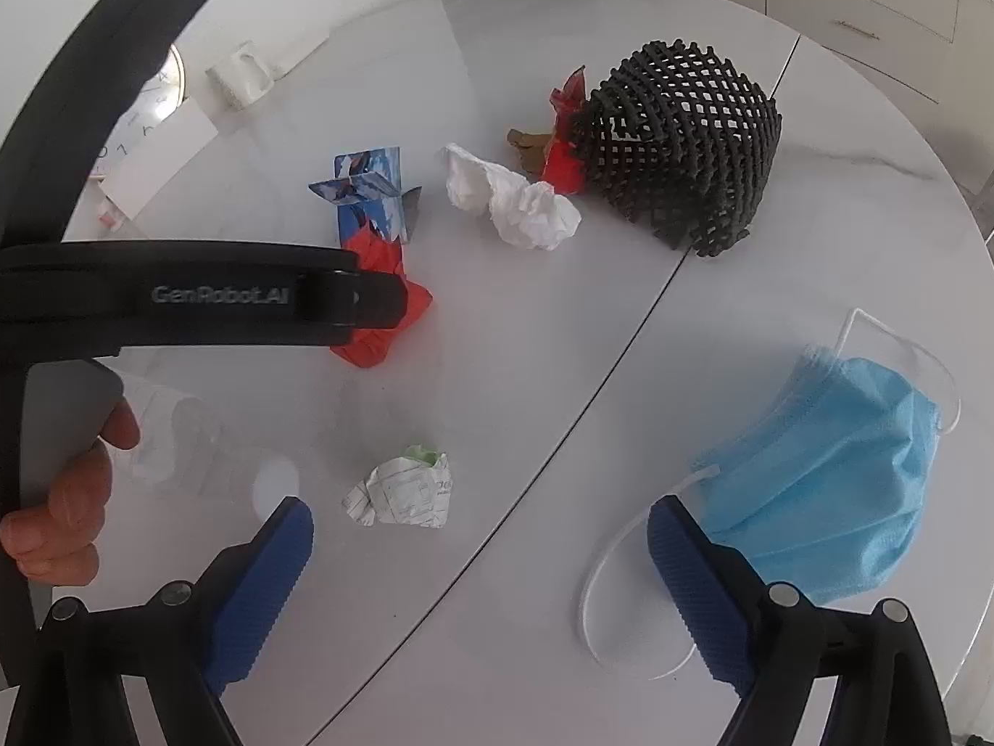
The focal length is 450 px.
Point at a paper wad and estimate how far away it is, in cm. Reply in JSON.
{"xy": [401, 491], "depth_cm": 15.5}
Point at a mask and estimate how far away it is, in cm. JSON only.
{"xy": [836, 477], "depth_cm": 9.9}
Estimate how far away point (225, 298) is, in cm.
8.4
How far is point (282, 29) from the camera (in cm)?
57.4
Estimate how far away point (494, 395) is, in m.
0.20
